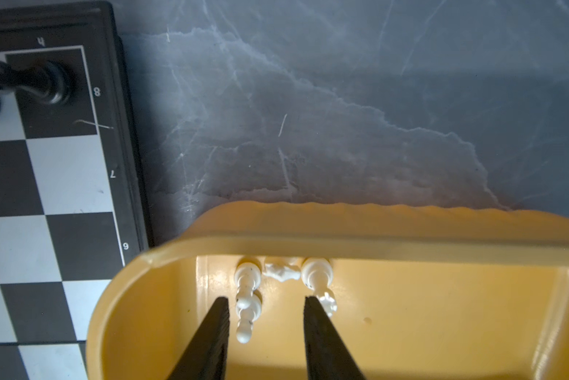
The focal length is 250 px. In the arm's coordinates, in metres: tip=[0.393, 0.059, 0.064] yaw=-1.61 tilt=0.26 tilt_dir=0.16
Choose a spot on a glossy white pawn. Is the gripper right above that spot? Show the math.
Glossy white pawn: pixel (248, 274)
Where the gripper would land: (267, 243)
Error right in the image ≈ -0.010 m
Error up in the image ≈ -0.013 m
Image right, in the arm's axes = (cos(yaw), sin(yaw)) = (cos(-1.61), sin(-1.61)) = (-0.039, -0.999)
Image up, in the arm's axes = (-sin(yaw), cos(yaw)) = (0.999, -0.039)
Move = error right · image right + error up · image up = -0.010 · (-0.039, -0.999) + (-0.013) · (0.999, -0.039) = (-0.013, 0.010) m
Goal = tip + move = (0.393, 0.059) + (-0.013, 0.010) = (0.380, 0.069) m
Distance to move = √((-0.013)² + 0.010²) = 0.016 m
Lined up (within 0.02 m)? 0.016 < 0.02, so yes
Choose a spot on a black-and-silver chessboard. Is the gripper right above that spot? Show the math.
Black-and-silver chessboard: pixel (35, 218)
Where the gripper would land: (267, 243)
Error right in the image ≈ -0.117 m
Error up in the image ≈ 0.021 m
Image right, in the arm's axes = (cos(yaw), sin(yaw)) = (cos(-1.61), sin(-1.61)) = (-0.039, -0.999)
Image up, in the arm's axes = (-sin(yaw), cos(yaw)) = (0.999, -0.039)
Move = error right · image right + error up · image up = -0.117 · (-0.039, -0.999) + 0.021 · (0.999, -0.039) = (0.026, 0.116) m
Goal = tip + move = (0.393, 0.059) + (0.026, 0.116) = (0.419, 0.175) m
Distance to move = √(0.026² + 0.116²) = 0.119 m
Lined up (within 0.02 m)? 0.119 ≥ 0.02, so no
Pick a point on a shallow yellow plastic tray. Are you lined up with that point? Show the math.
Shallow yellow plastic tray: pixel (481, 300)
Where the gripper would land: (267, 243)
Error right in the image ≈ 0.125 m
Error up in the image ≈ -0.032 m
Image right, in the arm's axes = (cos(yaw), sin(yaw)) = (cos(-1.61), sin(-1.61)) = (-0.039, -0.999)
Image up, in the arm's axes = (-sin(yaw), cos(yaw)) = (0.999, -0.039)
Move = error right · image right + error up · image up = 0.125 · (-0.039, -0.999) + (-0.032) · (0.999, -0.039) = (-0.037, -0.124) m
Goal = tip + move = (0.393, 0.059) + (-0.037, -0.124) = (0.356, -0.065) m
Distance to move = √((-0.037)² + (-0.124)²) = 0.129 m
Lined up (within 0.02 m)? 0.129 ≥ 0.02, so no
